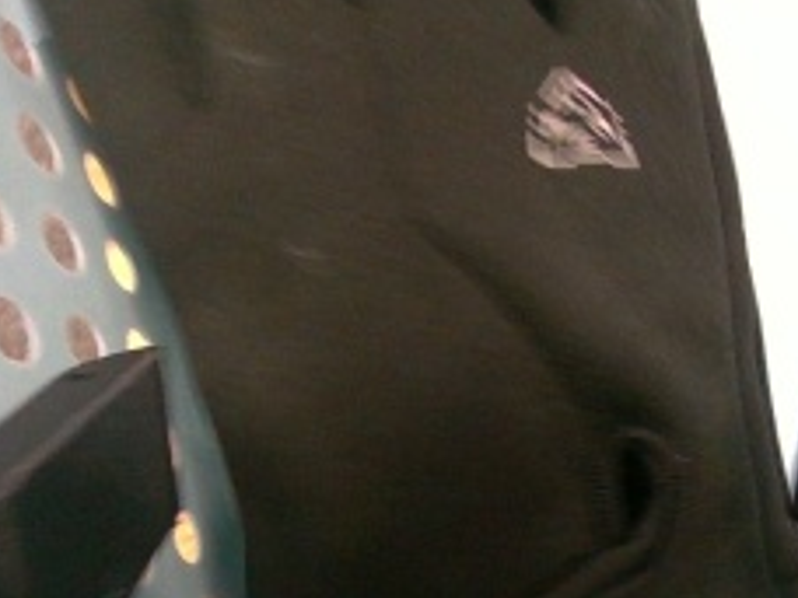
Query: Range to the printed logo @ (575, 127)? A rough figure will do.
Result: 4 in or so.
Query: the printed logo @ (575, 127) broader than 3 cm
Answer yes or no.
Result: no
